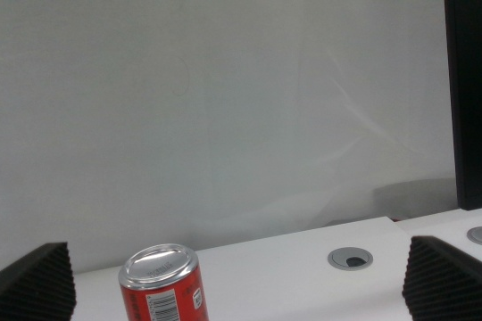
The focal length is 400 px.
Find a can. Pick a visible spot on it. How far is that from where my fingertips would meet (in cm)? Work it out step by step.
Where the fingertips would meet: pixel (245, 271), depth ≈ 11.9 cm
Can: pixel (160, 272), depth ≈ 27.3 cm
Forward = object depth - fingertip depth = 27.3 - 11.9 = 15.4 cm
Right of the fingertips ≈ -4.8 cm
Down from the fingertips ≈ 4.2 cm
Distance = sqrt(forward^2 + right^2 + down^2) = sqrt(15.4^2 + (-4.8)^2 + 4.2^2) = 16.7 cm
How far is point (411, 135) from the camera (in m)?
0.678
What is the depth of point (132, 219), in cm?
60.6
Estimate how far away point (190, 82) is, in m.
0.572
